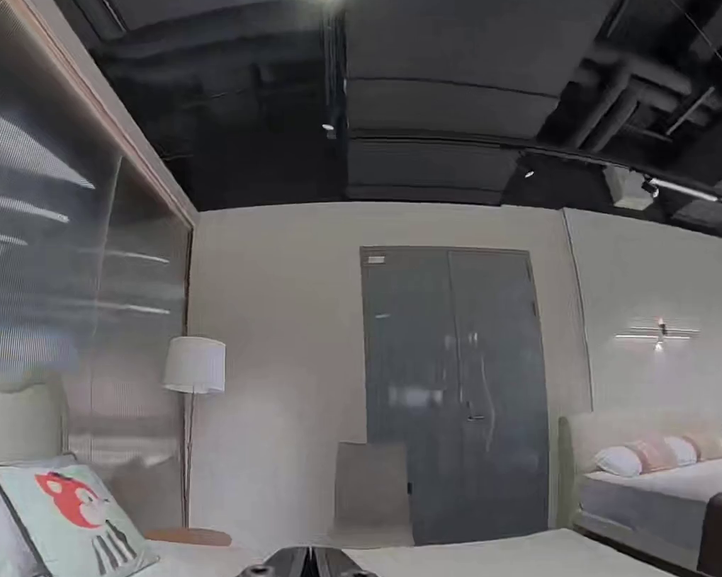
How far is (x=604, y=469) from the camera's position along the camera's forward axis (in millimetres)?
2398

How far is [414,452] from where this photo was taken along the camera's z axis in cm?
272.2

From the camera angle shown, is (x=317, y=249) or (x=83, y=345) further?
(x=317, y=249)

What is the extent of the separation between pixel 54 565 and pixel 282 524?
84.40 inches

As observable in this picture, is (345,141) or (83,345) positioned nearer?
(83,345)

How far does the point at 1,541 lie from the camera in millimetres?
551

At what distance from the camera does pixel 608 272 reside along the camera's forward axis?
331.1 cm

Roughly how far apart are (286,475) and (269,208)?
84.51 inches

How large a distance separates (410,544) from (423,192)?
265.5cm

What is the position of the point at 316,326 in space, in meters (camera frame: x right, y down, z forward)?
(-0.332, 0.283, 2.992)

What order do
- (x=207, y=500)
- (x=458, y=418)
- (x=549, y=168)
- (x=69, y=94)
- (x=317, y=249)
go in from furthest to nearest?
1. (x=549, y=168)
2. (x=317, y=249)
3. (x=458, y=418)
4. (x=207, y=500)
5. (x=69, y=94)

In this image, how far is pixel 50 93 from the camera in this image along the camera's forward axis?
1.38 meters

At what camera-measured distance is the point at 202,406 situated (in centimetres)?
269.7

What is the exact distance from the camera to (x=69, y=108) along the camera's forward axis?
5.035 ft

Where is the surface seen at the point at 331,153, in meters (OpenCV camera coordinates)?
(-0.237, -1.224, 3.533)

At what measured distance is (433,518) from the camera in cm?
256.4

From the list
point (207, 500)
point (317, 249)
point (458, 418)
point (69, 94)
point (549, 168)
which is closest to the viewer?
point (69, 94)

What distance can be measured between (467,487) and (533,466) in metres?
0.57

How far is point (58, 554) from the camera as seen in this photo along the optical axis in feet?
1.98

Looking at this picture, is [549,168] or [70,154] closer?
[70,154]

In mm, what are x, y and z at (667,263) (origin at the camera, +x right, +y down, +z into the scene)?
(3131, -441, 3429)

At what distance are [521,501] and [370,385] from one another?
1.50 m

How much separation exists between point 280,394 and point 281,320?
565mm
